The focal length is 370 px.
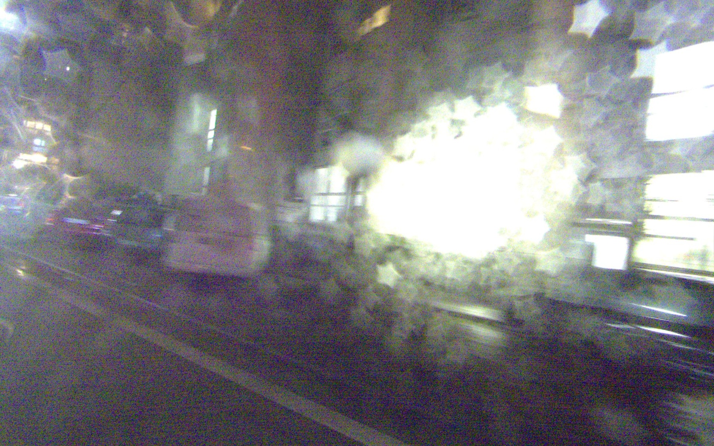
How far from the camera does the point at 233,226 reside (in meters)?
7.05

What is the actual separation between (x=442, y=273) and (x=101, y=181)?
31.8 meters

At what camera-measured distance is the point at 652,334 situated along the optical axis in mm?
3494

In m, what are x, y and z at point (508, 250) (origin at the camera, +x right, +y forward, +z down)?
(4.51, 11.08, 0.50)

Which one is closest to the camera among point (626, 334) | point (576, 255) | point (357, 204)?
point (626, 334)

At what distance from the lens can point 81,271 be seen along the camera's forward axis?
723 cm

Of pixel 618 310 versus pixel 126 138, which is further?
pixel 126 138

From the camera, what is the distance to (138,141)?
105 feet

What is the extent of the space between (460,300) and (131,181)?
3235 centimetres

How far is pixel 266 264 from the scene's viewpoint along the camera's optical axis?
24.0ft

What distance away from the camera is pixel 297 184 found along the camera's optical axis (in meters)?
21.0

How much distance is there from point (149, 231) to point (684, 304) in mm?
9952

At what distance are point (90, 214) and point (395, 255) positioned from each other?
8.78 m

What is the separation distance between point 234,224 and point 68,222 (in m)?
6.27

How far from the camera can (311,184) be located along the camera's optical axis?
766 inches

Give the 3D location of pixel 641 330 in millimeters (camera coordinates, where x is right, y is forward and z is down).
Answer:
(2756, 3571, 916)

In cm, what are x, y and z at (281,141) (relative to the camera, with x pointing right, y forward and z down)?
(-425, 2024, -485)

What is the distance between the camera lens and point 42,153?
65344 millimetres

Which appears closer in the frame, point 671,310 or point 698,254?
point 671,310

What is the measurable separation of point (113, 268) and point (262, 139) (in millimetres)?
12843

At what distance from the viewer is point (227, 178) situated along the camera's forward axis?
62.2 feet

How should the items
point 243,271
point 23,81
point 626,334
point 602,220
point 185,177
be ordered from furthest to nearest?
point 185,177, point 23,81, point 602,220, point 243,271, point 626,334

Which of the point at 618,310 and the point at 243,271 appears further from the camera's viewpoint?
the point at 243,271
